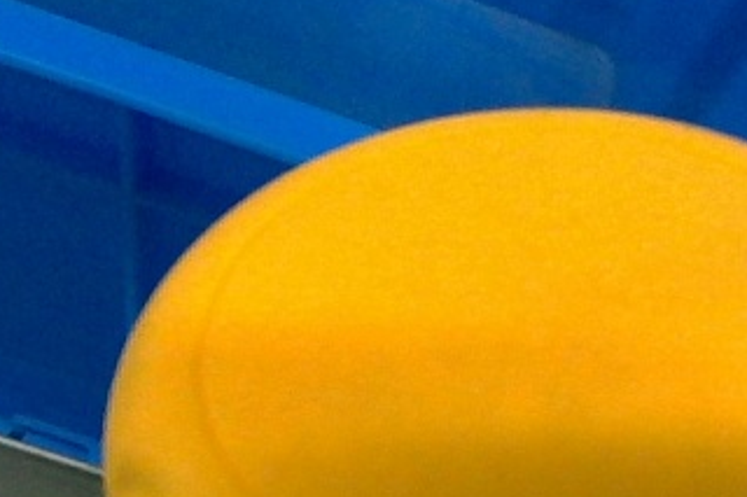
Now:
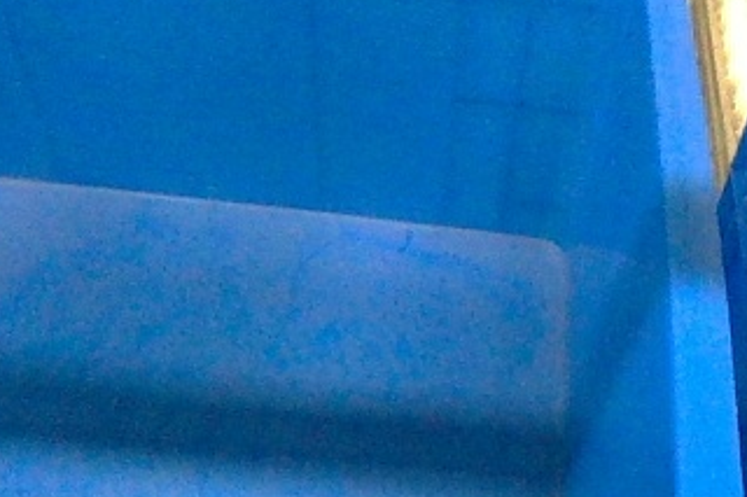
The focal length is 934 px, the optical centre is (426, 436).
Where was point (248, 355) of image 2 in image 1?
[281, 78]
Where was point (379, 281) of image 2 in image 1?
[426, 43]
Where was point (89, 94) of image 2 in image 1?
out of view
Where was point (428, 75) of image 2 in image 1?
out of view
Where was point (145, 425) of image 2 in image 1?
hidden
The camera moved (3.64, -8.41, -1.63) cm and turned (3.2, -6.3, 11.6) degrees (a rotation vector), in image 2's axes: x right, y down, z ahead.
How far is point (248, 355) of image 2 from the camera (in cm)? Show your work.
Match in image 1: (281, 78)
Lens distortion: small
Without the rotation = (281, 78) rotated by (-3.2, 6.3, -11.6) degrees = (325, 166)
Shift in y = 166 - 355 = -189 px
Pixels from centre = 166 - 436 = -270 px
Depth = (focal length * move down - pixels from centre * move ahead) / shift = (934 * (-8.41) - (-270) * (-1.63)) / (-189) = (-7854.94 - 440.1) / (-189) = -8295.04 / (-189) = 43.9 cm
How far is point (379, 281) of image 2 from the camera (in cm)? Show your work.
Match in image 1: (426, 43)
Lens distortion: small
Without the rotation = (426, 43) rotated by (-3.2, 6.3, -11.6) degrees = (455, 100)
Shift in y = 100 - 281 = -181 px
Pixels from centre = 100 - 436 = -336 px
Depth = (focal length * move down - pixels from centre * move ahead) / shift = (934 * (-8.41) - (-336) * (-1.63)) / (-181) = (-7854.94 - 547.68) / (-181) = -8402.62 / (-181) = 46.4 cm
